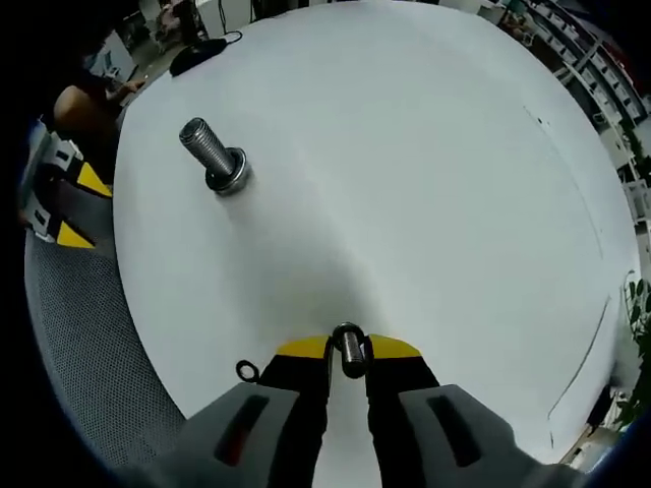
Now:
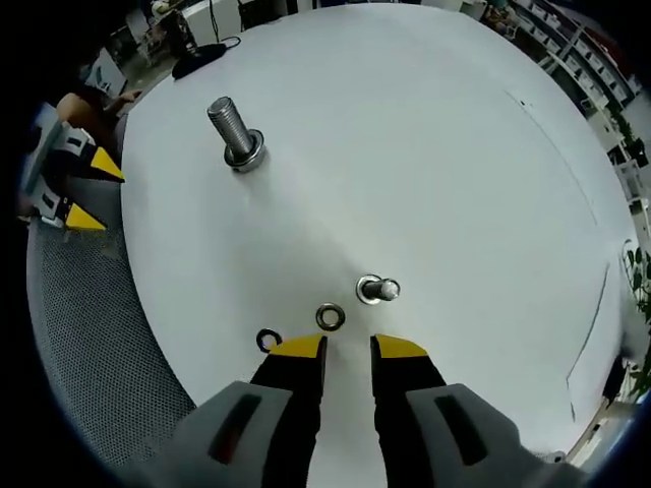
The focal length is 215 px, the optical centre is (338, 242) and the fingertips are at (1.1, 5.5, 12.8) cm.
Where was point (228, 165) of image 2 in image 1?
[210, 188]
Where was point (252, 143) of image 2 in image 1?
[234, 164]
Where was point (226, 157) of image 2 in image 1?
[207, 180]
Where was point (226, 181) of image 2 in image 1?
[210, 203]
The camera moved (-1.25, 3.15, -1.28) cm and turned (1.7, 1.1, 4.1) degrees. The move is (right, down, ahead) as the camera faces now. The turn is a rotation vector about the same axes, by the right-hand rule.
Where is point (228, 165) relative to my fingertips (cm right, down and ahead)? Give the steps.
Same point in image 1: (210, 188)
Lens distortion: too large to triangulate
Depth by eye ≈ 15.1 cm
Right of the camera ≈ -9.0 cm
Down from the camera ≈ -6.3 cm
Offset = (right, down, depth) − fingertips = (-9.0, -6.3, 15.1) − (1.1, 5.5, 12.8) = (-10.1, -11.8, 2.3) cm
Between the fingers? no
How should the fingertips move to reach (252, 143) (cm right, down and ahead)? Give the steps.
Same point in image 1: (234, 164)
Lens distortion: too large to triangulate
Depth by eye ≈ 15.0 cm
Right of the camera ≈ -6.9 cm
Down from the camera ≈ -7.9 cm
Offset = (right, down, depth) − fingertips = (-6.9, -7.9, 15.0) − (1.1, 5.5, 12.8) = (-8.0, -13.4, 2.2) cm
Between the fingers? no
